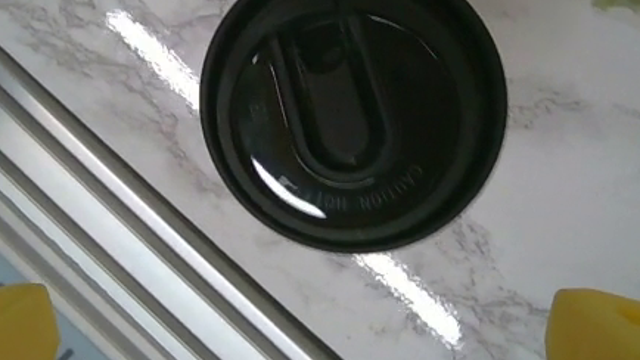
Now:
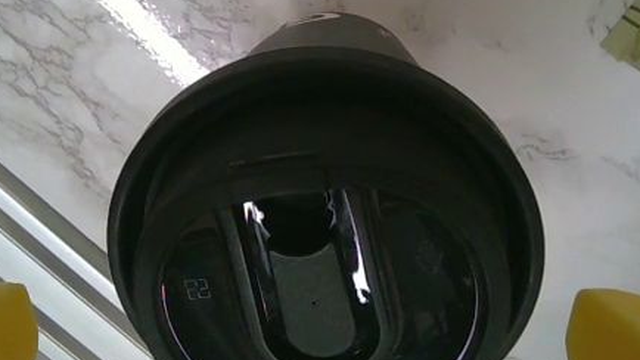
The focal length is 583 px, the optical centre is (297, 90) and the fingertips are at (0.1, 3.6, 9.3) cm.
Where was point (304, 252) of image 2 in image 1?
[327, 71]
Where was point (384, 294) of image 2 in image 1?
[385, 100]
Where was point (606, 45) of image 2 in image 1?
[596, 3]
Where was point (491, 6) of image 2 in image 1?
out of view
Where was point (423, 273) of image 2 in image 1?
[410, 83]
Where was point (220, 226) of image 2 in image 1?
[270, 53]
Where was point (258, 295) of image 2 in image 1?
[299, 106]
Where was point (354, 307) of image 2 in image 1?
[366, 112]
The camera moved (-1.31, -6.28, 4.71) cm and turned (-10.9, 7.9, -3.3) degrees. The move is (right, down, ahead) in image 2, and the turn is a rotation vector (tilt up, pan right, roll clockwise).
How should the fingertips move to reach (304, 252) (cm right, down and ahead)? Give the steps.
Match in image 1: (327, 71)
Lens distortion: small
With the camera's turn undone = (327, 71) rotated by (10.9, -7.9, 3.3) degrees = (250, -43)
Disparity in y = -43 − 252 = -295 px
Pixels from centre = -43 − 90 = -133 px
Depth = (focal length × move down − pixels from centre × move ahead) / disparity = (583 × (-6.28) − (-133) × 4.71) / (-295) = (-3661.24 − (-626.43)) / (-295) = -3034.81 / (-295) = 10.3 cm
Right of the camera = (x − centre x) × depth / focal length = (304 − 297) × 10.3 / 583 = 0.1 cm
Down from the camera = (y − centre y) × depth / focal length = (252 − 90) × 10.3 / 583 = 2.9 cm
From the fingertips = (right, down, depth) − fingertips = (0.1, 2.9, 10.3) − (0.1, 3.6, 9.3) = (0.0, -0.7, 1.0) cm
Between the fingers? maybe
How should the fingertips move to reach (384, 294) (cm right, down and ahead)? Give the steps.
Match in image 1: (385, 100)
Lens distortion: small
With the camera's turn undone = (385, 100) rotated by (10.9, -7.9, 3.3) degrees = (307, -9)
Disparity in y = -9 − 294 = -303 px
Pixels from centre = -9 − 90 = -99 px
Depth = (focal length × move down − pixels from centre × move ahead) / disparity = (583 × (-6.28) − (-99) × 4.71) / (-303) = (-3661.24 − (-466.29)) / (-303) = -3194.95 / (-303) = 10.5 cm
Right of the camera = (x − centre x) × depth / focal length = (384 − 297) × 10.5 / 583 = 1.6 cm
Down from the camera = (y − centre y) × depth / focal length = (294 − 90) × 10.5 / 583 = 3.7 cm
From the fingertips = (right, down, depth) − fingertips = (1.6, 3.7, 10.5) − (0.1, 3.6, 9.3) = (1.5, 0.1, 1.2) cm
Between the fingers? maybe
